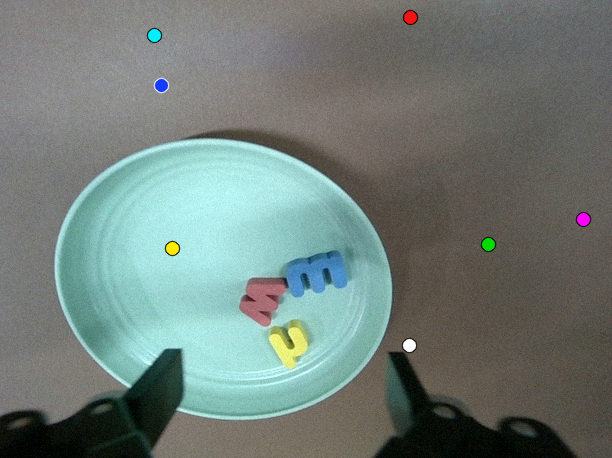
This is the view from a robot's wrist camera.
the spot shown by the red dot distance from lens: 18.4cm
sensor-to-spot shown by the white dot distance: 27.2cm
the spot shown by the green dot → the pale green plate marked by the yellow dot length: 20.1cm
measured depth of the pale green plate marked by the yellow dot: 23.3cm
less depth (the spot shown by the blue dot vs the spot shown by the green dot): the spot shown by the blue dot
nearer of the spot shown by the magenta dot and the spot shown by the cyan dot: the spot shown by the cyan dot
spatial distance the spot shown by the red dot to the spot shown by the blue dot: 13.4cm
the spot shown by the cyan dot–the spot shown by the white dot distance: 25.4cm
